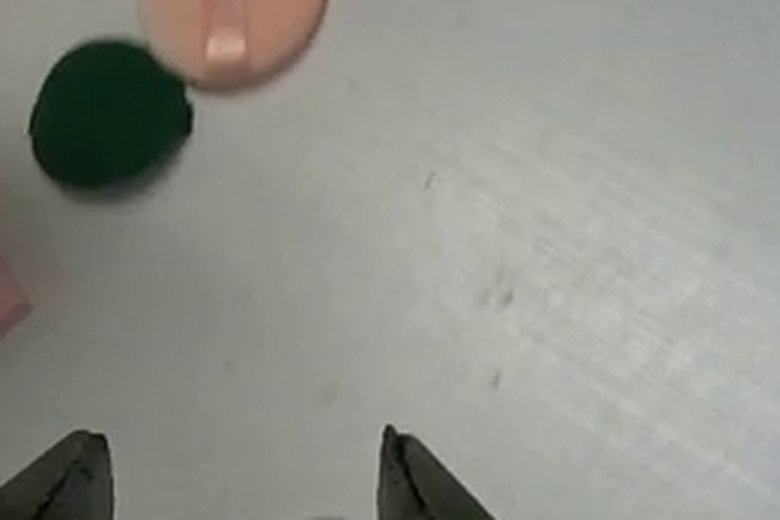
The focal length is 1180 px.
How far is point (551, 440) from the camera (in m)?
0.31
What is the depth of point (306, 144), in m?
0.35
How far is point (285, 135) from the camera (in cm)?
34.9
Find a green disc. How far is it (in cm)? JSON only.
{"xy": [109, 121], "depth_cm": 35.9}
